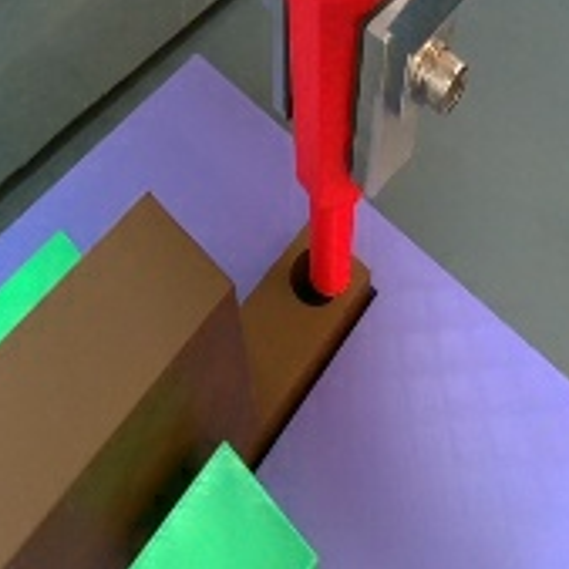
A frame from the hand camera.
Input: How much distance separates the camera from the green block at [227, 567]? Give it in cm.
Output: 11.8 cm
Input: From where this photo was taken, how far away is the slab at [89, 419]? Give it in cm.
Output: 10.5 cm
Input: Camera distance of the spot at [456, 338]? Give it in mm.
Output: 194 mm
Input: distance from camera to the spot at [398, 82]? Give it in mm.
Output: 118 mm
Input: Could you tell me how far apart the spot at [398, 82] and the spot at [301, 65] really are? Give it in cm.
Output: 2.6 cm
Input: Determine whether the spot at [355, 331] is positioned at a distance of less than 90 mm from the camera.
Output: no
